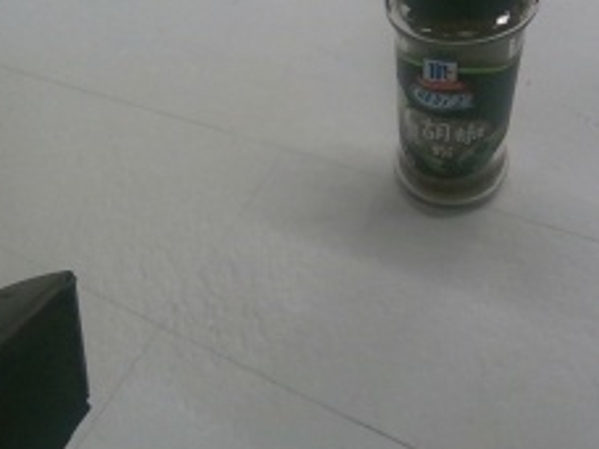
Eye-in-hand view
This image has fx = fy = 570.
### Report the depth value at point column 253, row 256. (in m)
about 0.219 m

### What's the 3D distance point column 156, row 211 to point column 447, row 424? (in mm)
about 143 mm

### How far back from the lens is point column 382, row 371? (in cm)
about 18.4 cm

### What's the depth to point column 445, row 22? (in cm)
about 15.5 cm

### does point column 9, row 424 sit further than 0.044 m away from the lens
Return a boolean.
true

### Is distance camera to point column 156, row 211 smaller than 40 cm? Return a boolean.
true

